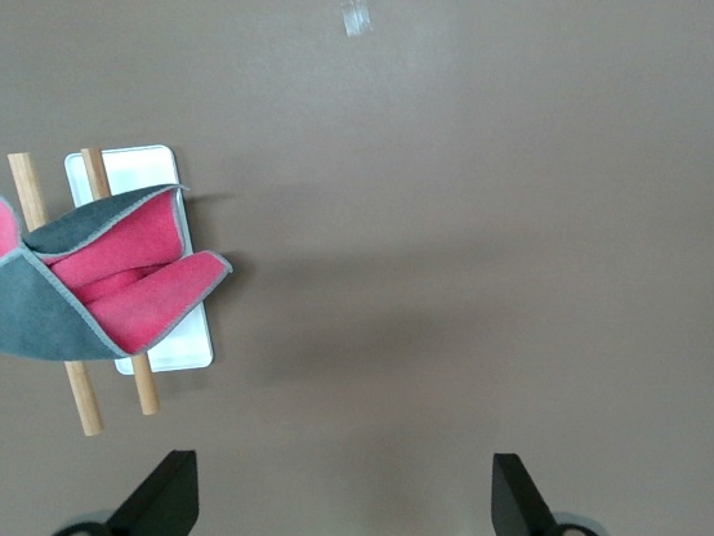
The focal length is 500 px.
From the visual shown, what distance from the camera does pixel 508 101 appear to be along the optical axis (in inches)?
19.34

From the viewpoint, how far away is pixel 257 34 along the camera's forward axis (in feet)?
1.572

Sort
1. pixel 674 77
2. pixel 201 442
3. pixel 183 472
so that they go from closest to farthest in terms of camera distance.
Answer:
pixel 183 472 → pixel 674 77 → pixel 201 442

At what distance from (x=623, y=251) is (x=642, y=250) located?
0.071ft

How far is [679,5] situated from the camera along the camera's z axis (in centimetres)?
46.8

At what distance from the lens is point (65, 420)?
22.88 inches

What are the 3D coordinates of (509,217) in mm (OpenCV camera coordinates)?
(161, -54, 520)

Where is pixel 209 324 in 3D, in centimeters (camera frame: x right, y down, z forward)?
(-16.0, 6.1, 55.1)

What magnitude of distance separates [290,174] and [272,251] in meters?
0.083

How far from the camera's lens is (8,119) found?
500 mm

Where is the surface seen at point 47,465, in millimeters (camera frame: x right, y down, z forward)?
(-364, 233, 596)

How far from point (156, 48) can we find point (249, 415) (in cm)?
39.7

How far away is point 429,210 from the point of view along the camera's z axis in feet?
1.702

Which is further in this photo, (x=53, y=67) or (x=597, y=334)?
(x=597, y=334)

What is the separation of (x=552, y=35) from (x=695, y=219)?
0.820 ft

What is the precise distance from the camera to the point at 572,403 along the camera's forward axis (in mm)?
573

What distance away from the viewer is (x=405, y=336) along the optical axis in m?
0.553

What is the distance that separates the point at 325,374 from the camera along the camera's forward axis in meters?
0.565

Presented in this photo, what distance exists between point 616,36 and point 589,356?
338 mm

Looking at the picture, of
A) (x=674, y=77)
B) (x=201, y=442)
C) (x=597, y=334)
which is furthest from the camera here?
(x=201, y=442)

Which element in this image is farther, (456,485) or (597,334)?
(456,485)

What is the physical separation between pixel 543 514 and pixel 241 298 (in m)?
0.463

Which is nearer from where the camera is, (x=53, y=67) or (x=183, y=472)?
(x=183, y=472)
